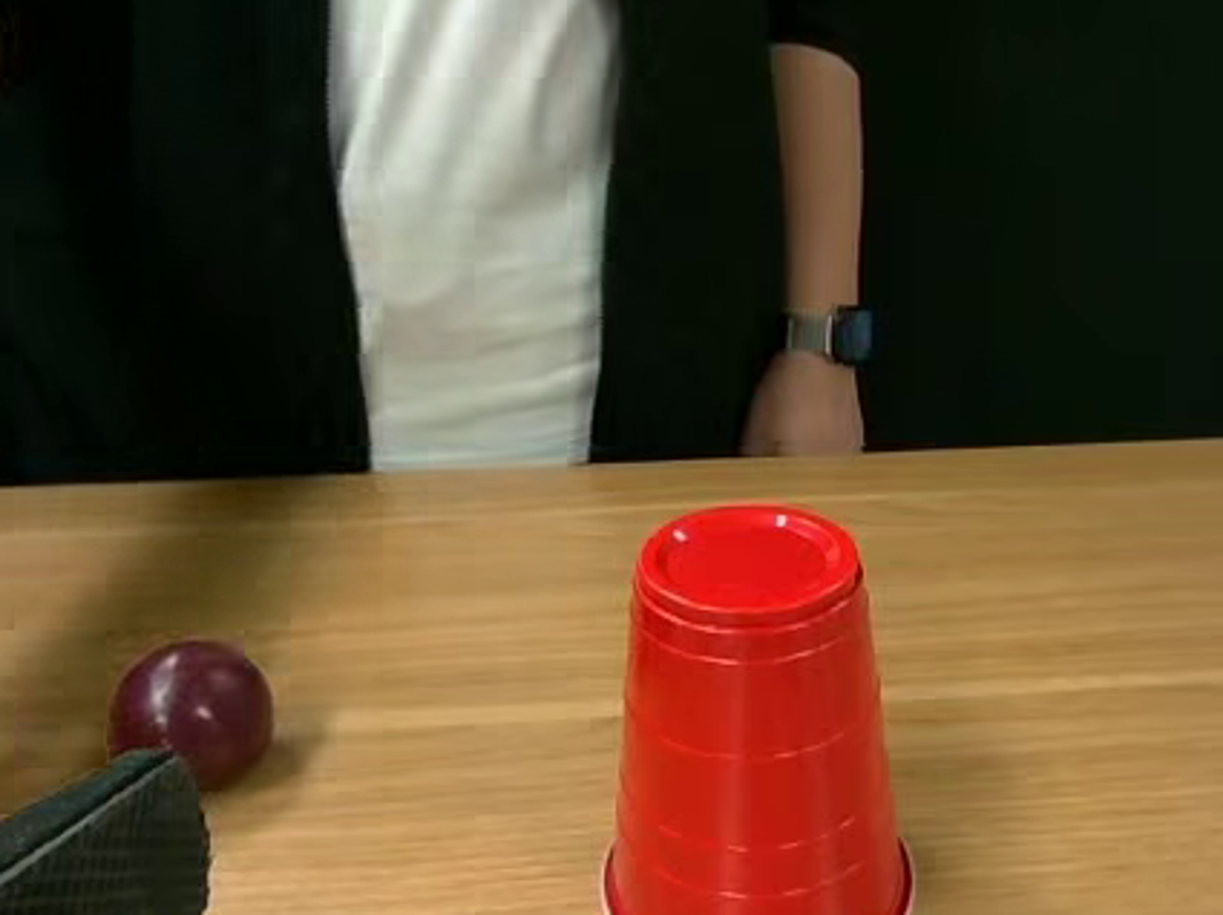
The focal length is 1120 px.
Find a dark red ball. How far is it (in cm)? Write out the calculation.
Pixel: (191, 706)
Opposite edges: (123, 680), (273, 739)
Apparent size = sqrt((273 - 123)^2 + (739 - 680)^2) = 161 px
Actual size: about 5.6 cm
Depth = focal length * actual size / apparent size = 1120 * 5.6 / 161 = 39.0 cm
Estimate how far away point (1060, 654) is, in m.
0.459
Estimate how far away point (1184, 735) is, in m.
0.407
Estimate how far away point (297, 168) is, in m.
0.624
